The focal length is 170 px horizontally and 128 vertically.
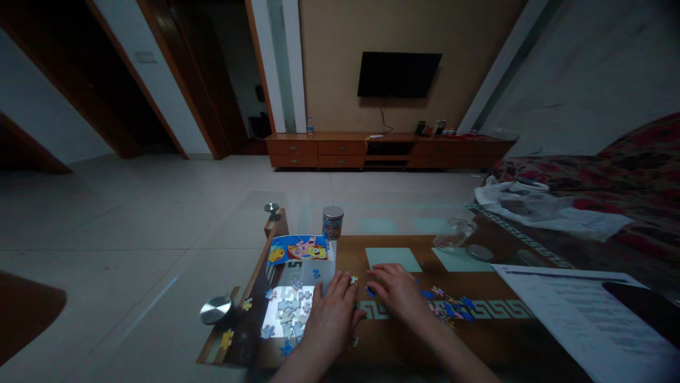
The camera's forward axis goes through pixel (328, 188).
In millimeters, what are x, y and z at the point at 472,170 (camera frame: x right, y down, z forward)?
(1690, -283, 1953)

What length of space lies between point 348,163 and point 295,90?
3.341ft

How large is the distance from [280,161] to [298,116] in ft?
2.064

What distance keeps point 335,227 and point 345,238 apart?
1.817ft

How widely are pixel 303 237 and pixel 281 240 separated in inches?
2.28

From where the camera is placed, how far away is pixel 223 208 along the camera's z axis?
155.6 cm

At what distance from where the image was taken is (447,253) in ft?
1.418

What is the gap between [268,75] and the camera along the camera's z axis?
1463 millimetres

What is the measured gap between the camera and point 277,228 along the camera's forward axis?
0.611 m

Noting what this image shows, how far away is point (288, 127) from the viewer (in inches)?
68.60

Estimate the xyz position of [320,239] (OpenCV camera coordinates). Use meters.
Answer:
(-0.024, 0.185, 0.463)

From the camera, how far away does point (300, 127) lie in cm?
176.6

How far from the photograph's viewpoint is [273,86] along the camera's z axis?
5.006 feet

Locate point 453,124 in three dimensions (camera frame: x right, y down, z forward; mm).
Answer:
(1384, -951, 1845)

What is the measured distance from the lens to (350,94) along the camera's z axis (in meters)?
1.622

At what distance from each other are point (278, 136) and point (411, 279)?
6.455ft

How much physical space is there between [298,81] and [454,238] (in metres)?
1.890

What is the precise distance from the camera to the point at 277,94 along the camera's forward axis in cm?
155.1
